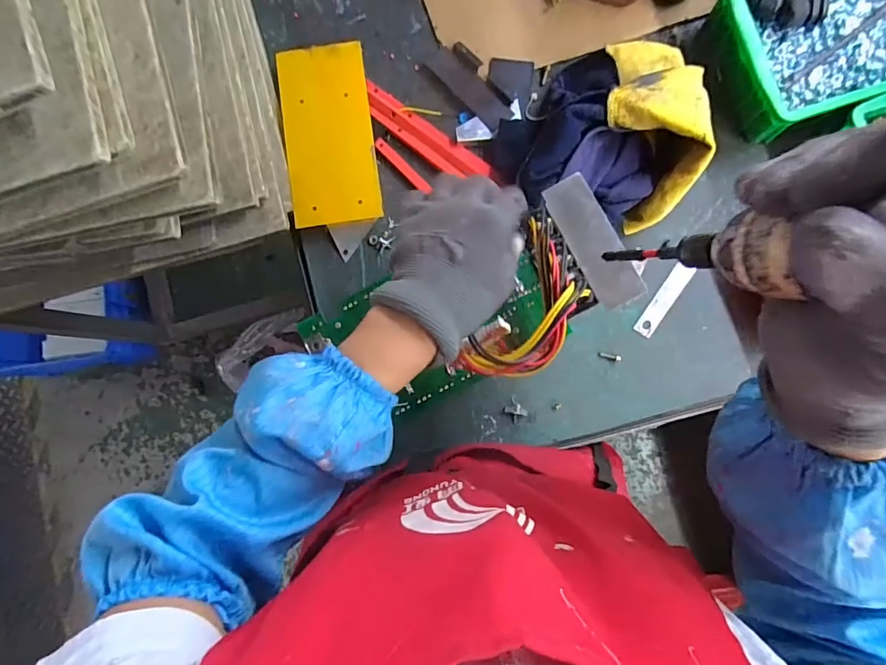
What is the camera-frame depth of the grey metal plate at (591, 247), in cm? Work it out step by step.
Opposite edges: (558, 182), (628, 302)
Real size across the view ≈ 12.4 cm
Size in the image = √((628 - 558)² + (302 - 182)²) = 139 px
Focal length ≈ 480 px
Depth = focal length · real size / size in the image = 480 · 12.4 / 139 = 42.8 cm
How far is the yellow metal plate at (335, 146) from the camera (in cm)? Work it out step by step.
Opposite edges: (317, 46), (340, 224)
Real size across the view ≈ 21.4 cm
Size in the image = √((340 - 317)² + (224 - 46)²) = 179 px
Depth = focal length · real size / size in the image = 480 · 21.4 / 179 = 57.4 cm
